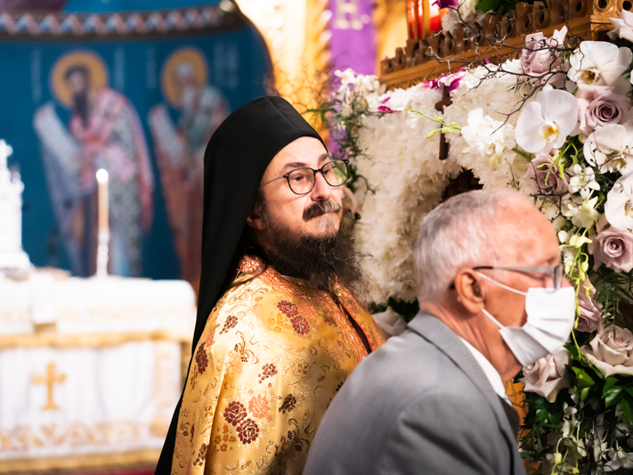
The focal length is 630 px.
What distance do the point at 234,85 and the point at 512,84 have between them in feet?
13.2

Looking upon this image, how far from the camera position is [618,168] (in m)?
1.43

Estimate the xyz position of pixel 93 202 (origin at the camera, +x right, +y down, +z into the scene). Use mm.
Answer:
(-1959, -306, 5512)

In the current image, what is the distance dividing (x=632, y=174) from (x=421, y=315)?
589mm

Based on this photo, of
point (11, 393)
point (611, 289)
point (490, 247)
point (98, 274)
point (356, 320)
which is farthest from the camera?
point (98, 274)

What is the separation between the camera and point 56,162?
543 cm

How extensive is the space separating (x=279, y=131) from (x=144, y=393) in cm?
307

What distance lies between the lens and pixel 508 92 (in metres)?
1.68

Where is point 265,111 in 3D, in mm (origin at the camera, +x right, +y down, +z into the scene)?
(-158, -390, 1956)

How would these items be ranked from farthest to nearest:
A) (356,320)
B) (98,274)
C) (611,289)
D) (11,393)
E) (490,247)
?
(98,274)
(11,393)
(356,320)
(611,289)
(490,247)

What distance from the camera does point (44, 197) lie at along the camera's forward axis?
541 cm

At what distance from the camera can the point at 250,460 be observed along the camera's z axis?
1597 millimetres

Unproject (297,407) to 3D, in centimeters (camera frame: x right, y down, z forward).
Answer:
(-5, 46, 169)

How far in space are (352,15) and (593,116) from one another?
3261 mm

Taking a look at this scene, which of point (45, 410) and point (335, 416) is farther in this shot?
point (45, 410)

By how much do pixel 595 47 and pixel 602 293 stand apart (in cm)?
56

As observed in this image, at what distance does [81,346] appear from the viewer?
4205 millimetres

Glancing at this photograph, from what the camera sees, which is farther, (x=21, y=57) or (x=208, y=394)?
(x=21, y=57)

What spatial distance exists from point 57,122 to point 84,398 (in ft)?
8.12

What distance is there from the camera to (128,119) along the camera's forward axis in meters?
5.54

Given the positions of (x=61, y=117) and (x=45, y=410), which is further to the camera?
(x=61, y=117)

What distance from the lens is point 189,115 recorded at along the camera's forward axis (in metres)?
5.53

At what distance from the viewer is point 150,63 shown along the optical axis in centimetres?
553
